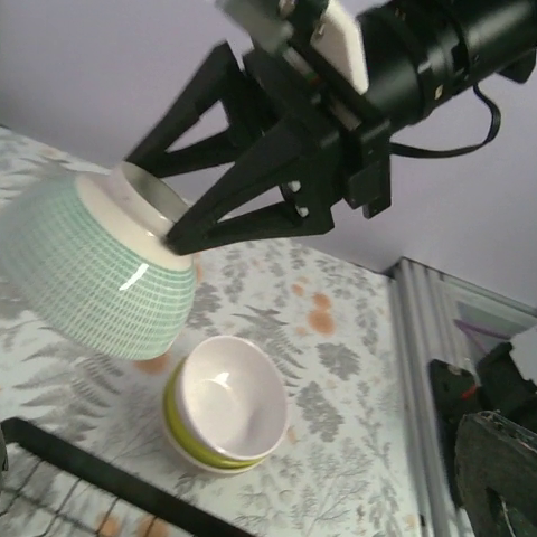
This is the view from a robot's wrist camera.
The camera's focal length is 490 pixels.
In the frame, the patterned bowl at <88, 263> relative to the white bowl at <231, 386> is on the left.
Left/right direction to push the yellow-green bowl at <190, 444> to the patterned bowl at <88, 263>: left.
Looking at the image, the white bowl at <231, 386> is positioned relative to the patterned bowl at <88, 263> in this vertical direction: down.
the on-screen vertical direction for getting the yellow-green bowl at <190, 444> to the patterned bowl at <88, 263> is up
